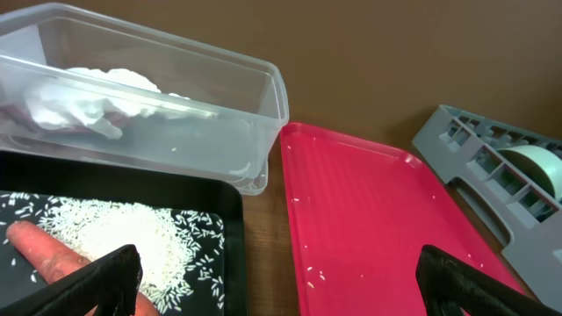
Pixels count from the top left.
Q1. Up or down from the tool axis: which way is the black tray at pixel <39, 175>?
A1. Shift down.

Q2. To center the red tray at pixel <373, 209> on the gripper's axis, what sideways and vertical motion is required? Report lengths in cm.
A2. Move the gripper 13.2 cm to the right and 17.3 cm down.

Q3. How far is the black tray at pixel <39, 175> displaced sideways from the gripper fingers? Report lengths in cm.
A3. It comes to 21.8 cm to the left.

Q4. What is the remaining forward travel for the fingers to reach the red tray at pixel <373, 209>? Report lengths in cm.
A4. 26.5 cm more.

